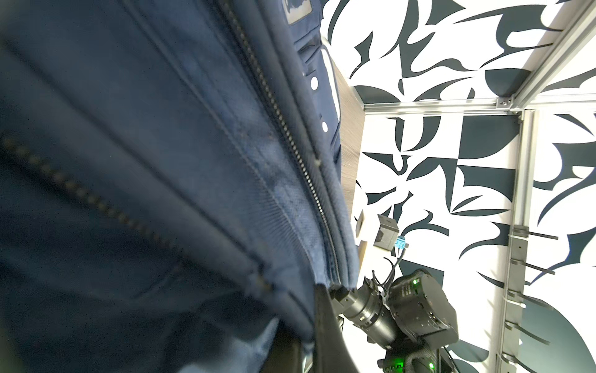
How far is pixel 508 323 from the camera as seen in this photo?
0.54 meters

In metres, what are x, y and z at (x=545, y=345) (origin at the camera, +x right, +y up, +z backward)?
(0.596, -0.382, -0.511)

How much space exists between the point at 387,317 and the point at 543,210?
57.2 centimetres

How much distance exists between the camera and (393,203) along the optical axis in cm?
72.8

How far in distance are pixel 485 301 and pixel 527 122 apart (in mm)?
474

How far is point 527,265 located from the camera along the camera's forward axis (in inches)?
20.44

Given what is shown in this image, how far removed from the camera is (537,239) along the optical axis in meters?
0.54

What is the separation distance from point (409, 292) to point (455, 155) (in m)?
0.57

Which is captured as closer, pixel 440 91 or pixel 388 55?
pixel 388 55

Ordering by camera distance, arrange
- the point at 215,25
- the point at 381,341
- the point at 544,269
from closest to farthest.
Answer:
the point at 215,25, the point at 381,341, the point at 544,269

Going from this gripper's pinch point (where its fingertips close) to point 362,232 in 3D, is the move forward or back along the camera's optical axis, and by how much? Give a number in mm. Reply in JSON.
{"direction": "forward", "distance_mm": 155}

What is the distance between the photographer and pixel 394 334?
28.3 cm

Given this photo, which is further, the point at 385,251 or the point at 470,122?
the point at 470,122

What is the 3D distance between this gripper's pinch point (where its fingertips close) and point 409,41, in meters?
0.55

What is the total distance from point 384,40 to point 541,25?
26.4 centimetres

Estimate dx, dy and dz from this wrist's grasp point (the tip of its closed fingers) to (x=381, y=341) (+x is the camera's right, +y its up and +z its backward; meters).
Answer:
(0.108, -0.157, -0.191)

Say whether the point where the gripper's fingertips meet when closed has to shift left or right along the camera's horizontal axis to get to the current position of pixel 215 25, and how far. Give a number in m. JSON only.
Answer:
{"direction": "left", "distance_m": 0.024}

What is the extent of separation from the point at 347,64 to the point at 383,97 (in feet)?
0.68

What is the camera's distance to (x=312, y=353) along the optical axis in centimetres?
6.3

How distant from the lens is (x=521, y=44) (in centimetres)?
41.5

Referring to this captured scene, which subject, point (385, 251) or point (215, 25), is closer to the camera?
point (215, 25)

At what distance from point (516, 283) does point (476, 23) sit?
0.60 m

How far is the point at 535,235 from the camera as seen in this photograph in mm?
538

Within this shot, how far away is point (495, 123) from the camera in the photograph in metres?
0.61

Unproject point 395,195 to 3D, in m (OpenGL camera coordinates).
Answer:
(0.324, -0.050, -0.728)

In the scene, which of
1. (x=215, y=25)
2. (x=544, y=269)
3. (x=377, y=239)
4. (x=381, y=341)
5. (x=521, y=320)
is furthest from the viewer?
(x=521, y=320)

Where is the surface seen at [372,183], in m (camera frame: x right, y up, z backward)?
(0.256, -0.012, -0.770)
